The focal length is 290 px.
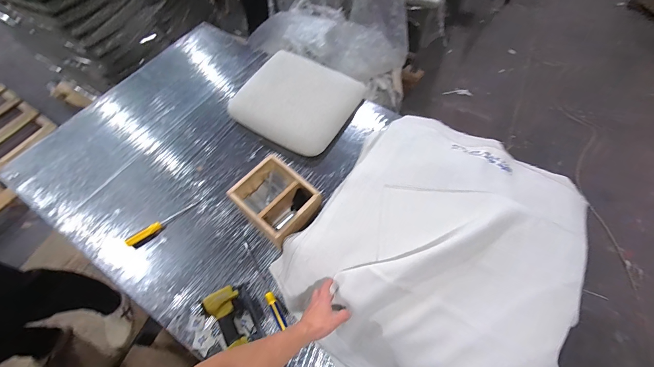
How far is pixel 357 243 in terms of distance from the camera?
2.359 ft

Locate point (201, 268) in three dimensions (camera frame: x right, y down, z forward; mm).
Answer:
(-385, 262, 889)

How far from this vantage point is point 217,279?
34.38 inches

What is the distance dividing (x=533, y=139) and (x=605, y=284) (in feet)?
3.128

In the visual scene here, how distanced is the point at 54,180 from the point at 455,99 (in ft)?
7.613

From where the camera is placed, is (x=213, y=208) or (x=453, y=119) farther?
(x=453, y=119)

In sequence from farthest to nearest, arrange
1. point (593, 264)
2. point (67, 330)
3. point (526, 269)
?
point (593, 264)
point (67, 330)
point (526, 269)

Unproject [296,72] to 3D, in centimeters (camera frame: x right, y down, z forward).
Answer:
(-11.6, -43.1, 111.9)

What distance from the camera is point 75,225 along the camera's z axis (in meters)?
0.955

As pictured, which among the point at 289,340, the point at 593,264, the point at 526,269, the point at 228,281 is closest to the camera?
the point at 289,340

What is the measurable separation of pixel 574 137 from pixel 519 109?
0.368m

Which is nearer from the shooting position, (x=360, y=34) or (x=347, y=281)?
(x=347, y=281)

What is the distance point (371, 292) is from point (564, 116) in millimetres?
2038

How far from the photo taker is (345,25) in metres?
1.677

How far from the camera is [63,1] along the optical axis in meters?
1.276

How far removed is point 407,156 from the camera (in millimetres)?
799

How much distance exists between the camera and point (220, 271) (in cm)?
88.4

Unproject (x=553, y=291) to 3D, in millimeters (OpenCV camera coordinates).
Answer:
(498, 237, 636)

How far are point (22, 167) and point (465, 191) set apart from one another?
1.466 m

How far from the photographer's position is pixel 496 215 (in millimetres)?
690

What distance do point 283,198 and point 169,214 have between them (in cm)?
40.6

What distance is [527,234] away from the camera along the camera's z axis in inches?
26.84

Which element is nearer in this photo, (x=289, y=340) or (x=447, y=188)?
(x=289, y=340)
